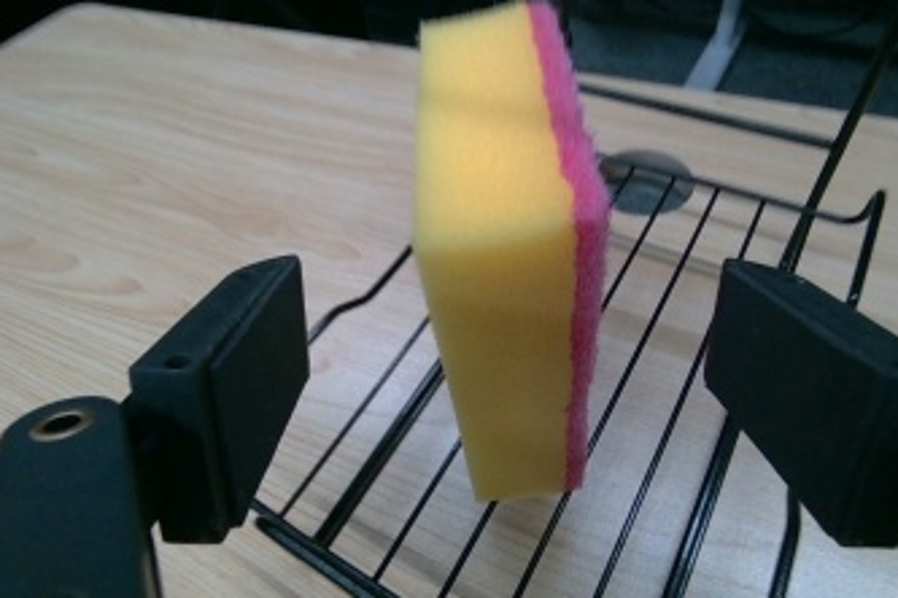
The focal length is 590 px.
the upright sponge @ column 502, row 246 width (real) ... 2.9 cm
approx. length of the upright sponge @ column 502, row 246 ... 12.3 cm
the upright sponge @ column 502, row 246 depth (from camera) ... 8.8 cm
